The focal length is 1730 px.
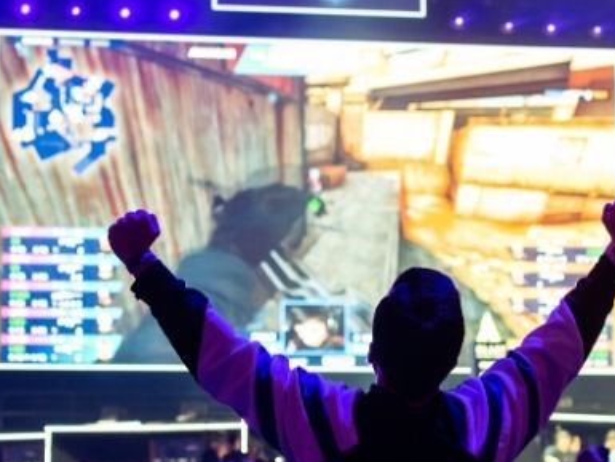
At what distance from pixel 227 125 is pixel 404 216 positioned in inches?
72.3

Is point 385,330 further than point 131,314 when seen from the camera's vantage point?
No

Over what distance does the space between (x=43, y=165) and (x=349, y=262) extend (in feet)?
9.54

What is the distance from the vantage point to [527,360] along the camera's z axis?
3484 mm

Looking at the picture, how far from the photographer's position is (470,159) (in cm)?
1602

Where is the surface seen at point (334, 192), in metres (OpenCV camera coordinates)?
(0.25, -0.35, 15.89)

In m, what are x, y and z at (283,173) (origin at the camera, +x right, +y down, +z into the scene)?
(-0.22, -0.53, 15.87)

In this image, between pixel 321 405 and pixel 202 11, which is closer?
pixel 321 405

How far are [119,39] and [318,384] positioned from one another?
41.3ft

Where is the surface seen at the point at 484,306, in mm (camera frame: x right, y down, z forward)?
(1635, 691, 16011)

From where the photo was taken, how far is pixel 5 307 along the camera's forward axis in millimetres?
15391

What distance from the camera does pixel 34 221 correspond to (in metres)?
15.5

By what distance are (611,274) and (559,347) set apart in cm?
18

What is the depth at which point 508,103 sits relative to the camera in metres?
16.2

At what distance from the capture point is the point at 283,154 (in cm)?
1587

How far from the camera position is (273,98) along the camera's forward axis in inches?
626

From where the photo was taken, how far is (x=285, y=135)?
1587cm

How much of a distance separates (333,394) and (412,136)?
1276cm

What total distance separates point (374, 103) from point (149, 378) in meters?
3.26

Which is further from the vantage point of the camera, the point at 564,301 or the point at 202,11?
the point at 202,11

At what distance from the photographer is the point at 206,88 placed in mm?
15811
